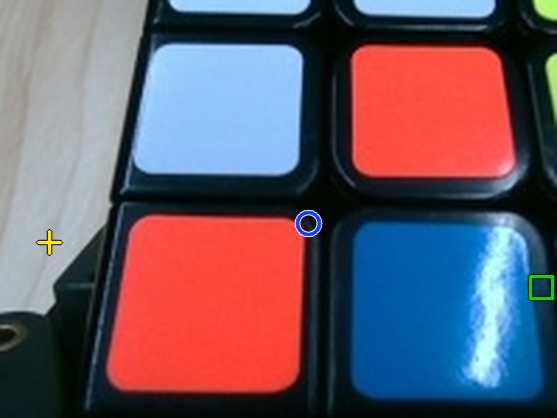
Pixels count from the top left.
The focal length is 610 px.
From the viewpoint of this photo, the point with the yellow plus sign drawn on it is 0.16 meters away.
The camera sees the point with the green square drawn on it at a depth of 0.06 meters.
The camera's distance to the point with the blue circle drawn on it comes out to 0.07 meters.
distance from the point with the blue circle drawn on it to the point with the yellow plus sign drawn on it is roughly 0.11 meters
